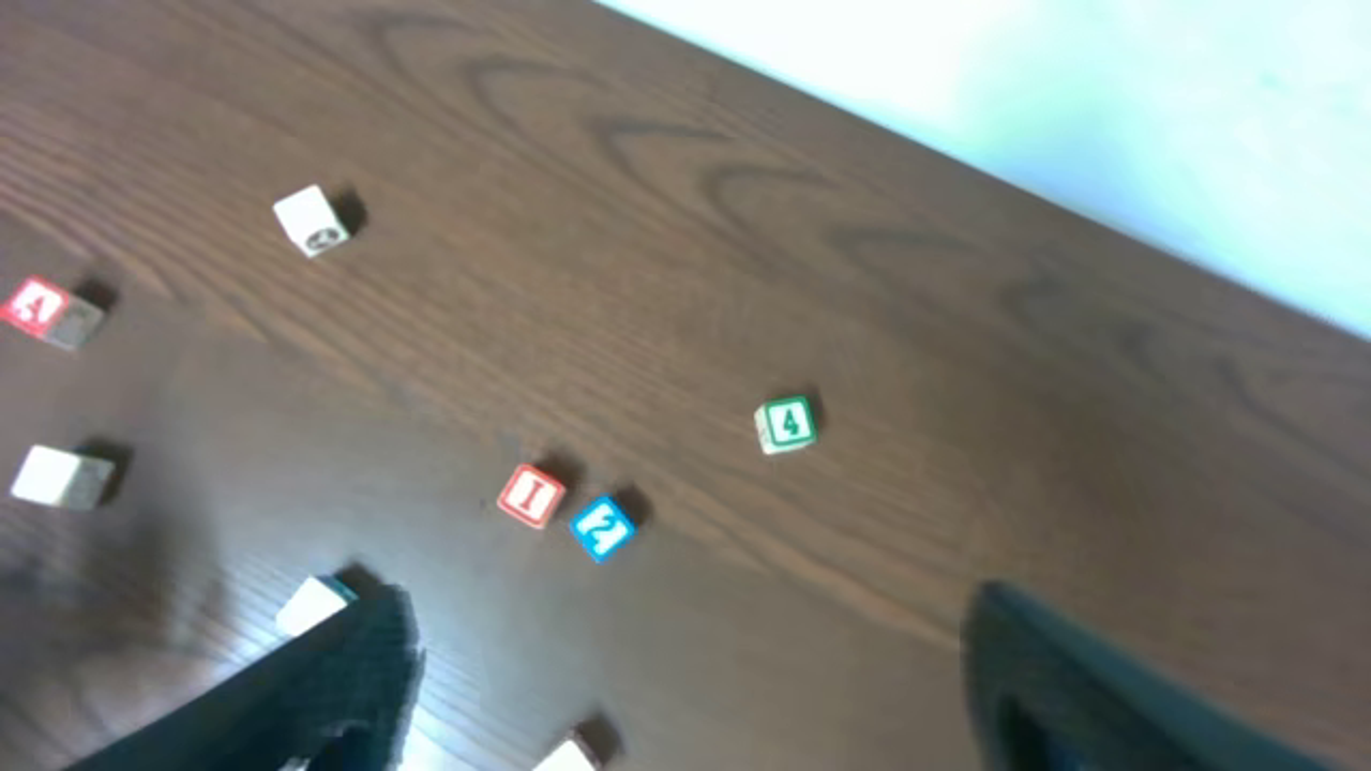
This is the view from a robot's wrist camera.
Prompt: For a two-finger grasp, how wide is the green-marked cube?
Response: 1.4 inches.

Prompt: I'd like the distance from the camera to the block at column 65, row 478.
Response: 16.0 inches.

